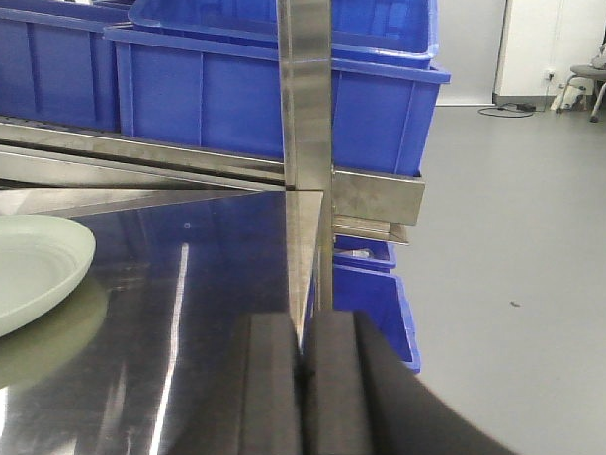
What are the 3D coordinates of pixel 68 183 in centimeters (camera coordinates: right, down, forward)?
(-32.4, -6.1, 67.9)

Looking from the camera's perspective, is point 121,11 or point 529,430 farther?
point 529,430

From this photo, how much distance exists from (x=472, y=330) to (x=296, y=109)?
4.187 ft

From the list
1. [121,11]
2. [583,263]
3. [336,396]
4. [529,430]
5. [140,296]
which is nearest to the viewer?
[336,396]

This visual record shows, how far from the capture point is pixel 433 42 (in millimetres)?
657

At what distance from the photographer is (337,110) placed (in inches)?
26.58

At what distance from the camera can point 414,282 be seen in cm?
191.6

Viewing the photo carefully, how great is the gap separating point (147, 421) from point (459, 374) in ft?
4.421

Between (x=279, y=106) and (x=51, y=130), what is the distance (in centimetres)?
32.2

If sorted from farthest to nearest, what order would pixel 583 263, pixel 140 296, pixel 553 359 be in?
pixel 583 263 → pixel 553 359 → pixel 140 296

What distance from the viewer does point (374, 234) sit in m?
0.747

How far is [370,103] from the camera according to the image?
0.666 m

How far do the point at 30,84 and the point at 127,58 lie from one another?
219 millimetres

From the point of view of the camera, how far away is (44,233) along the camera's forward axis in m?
0.479

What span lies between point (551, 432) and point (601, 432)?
12.3 centimetres

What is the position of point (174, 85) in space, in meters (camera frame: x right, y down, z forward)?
(-0.179, -0.198, 0.677)

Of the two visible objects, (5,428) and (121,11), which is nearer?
(5,428)

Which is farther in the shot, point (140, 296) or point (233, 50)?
point (233, 50)

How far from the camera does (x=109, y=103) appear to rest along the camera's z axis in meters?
0.781

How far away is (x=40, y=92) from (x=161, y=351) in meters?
0.629

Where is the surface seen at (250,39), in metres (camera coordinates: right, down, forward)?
(-0.070, -0.253, 0.650)

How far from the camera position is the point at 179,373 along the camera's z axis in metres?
0.308

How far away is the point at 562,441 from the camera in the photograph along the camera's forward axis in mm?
1232
